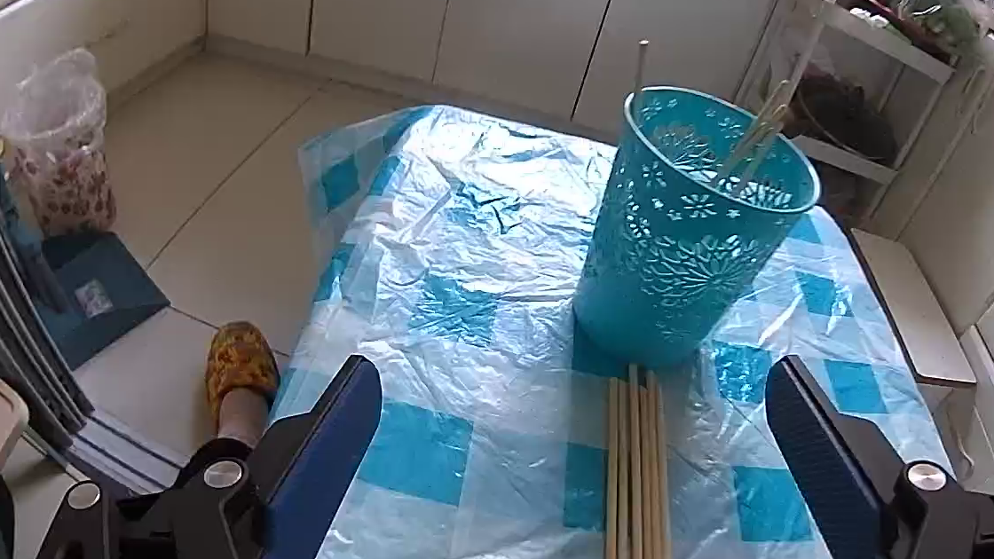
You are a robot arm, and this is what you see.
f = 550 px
**Question:** how long the perforated teal plastic basket located at [684, 241] is? Round it.
**Answer:** 19 cm

**Question:** How far should the jaws open to grab the perforated teal plastic basket located at [684, 241]? Round it.
**Answer:** 11 cm

**Question:** What's the camera depth reading for the perforated teal plastic basket located at [684, 241]? Round it.
**Answer:** 29 cm

